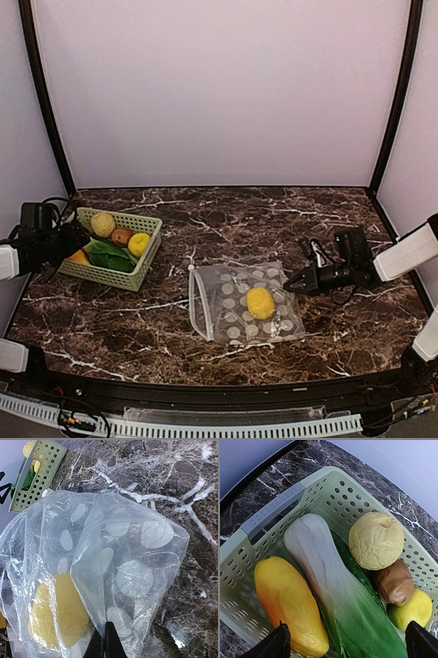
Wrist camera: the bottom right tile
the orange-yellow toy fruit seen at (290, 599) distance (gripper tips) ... 2.5 inches
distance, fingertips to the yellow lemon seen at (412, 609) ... 5.9 inches
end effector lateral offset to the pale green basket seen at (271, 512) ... 2.8 inches to the left
